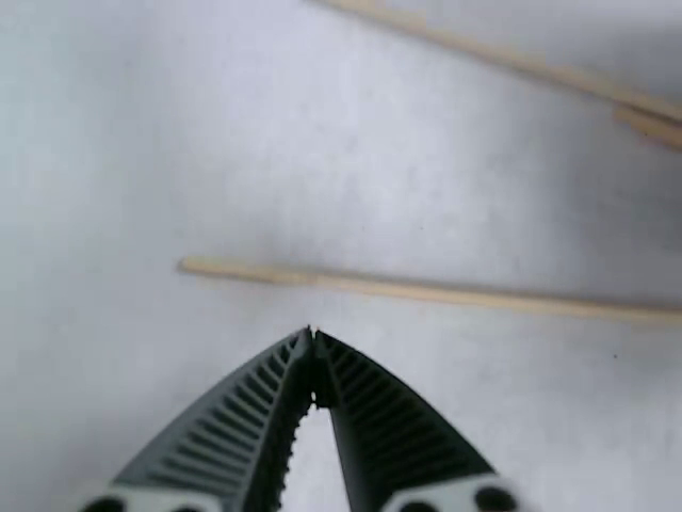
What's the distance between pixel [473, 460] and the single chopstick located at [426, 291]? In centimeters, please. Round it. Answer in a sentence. distance from pixel [473, 460] to the single chopstick located at [426, 291] is roughly 8 centimeters
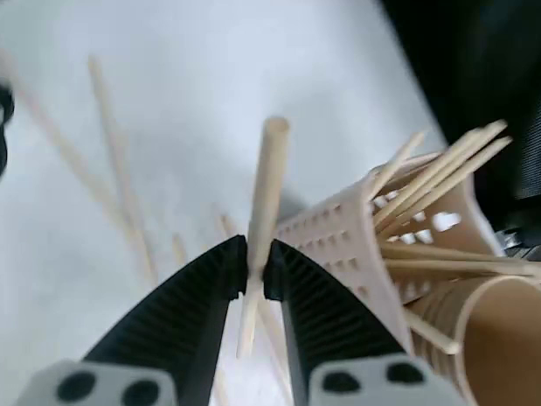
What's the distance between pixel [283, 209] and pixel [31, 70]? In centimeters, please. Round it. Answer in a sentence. distance from pixel [283, 209] to pixel [31, 70] is roughly 23 centimeters
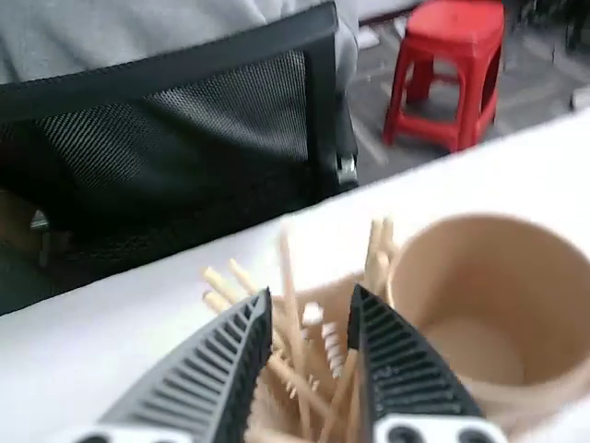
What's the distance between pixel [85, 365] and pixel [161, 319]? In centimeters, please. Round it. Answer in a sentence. distance from pixel [85, 365] to pixel [161, 319] is roughly 7 centimeters
